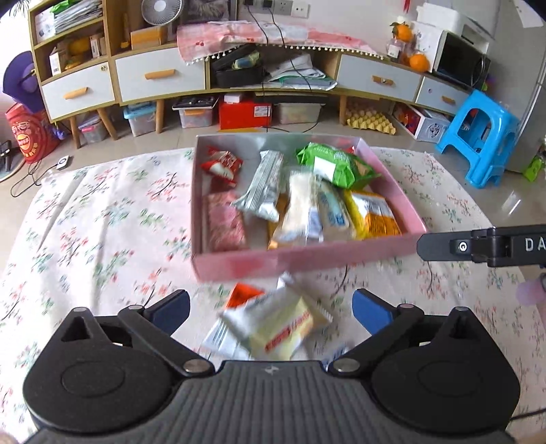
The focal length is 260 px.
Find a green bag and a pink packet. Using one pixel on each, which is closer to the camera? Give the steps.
Green bag: at (345, 170), depth ≈ 27.8 cm
Pink packet: at (226, 227), depth ≈ 24.4 cm
Comparison: 24.4 < 27.8
Answer: pink packet
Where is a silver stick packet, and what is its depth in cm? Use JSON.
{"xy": [260, 198], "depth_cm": 26.1}
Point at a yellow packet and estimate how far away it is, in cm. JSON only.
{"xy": [370, 213], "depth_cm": 26.2}
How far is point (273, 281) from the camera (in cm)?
24.1
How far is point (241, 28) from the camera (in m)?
0.74
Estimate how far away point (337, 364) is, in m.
0.06
